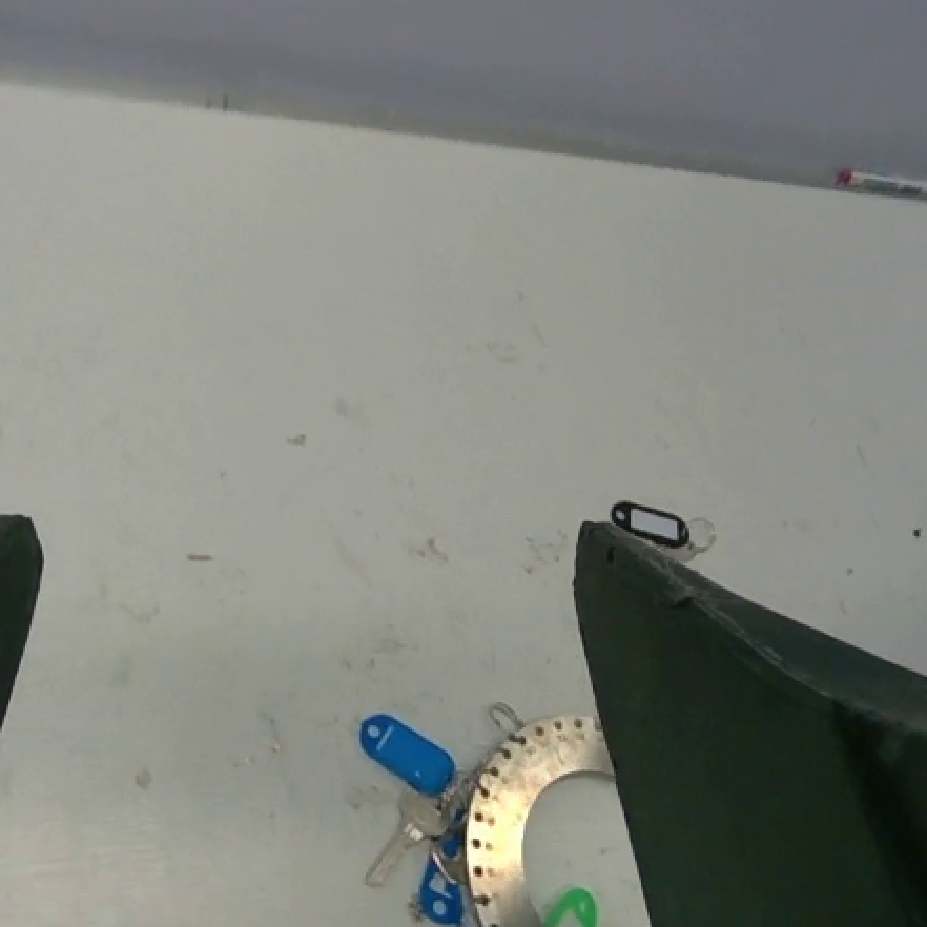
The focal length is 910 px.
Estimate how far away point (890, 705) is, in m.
0.075
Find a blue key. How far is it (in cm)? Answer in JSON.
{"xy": [394, 743], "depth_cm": 42.6}
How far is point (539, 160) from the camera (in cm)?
71.3
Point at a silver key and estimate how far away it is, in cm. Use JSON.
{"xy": [423, 820], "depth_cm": 41.2}
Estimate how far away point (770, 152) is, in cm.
80.7
